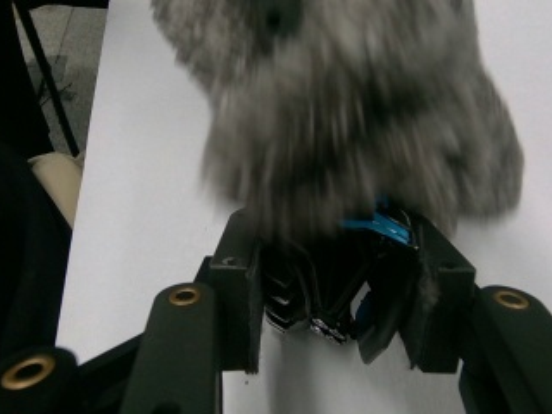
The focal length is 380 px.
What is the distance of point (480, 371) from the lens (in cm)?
6.3

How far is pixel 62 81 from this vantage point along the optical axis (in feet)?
3.99

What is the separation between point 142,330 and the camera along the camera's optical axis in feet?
0.43

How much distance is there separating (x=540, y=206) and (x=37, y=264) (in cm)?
26.4

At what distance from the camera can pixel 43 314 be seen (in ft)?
0.69

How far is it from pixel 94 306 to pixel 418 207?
116 millimetres

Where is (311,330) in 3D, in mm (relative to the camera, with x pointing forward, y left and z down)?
(128, -12, 42)

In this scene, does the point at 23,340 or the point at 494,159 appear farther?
the point at 23,340

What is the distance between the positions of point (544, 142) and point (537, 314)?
0.493 feet

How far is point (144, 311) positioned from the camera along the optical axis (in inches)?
5.26

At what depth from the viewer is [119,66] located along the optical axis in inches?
8.25

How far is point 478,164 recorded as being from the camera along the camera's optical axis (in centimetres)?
8.1

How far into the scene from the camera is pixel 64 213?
26.7 cm

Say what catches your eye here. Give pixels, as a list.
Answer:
- grey cloth (354, 130)

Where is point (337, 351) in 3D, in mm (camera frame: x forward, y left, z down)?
(124, -20, 48)

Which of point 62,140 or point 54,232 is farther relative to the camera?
point 62,140

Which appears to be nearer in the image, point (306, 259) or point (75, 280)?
point (306, 259)

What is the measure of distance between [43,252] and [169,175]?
12.1 cm
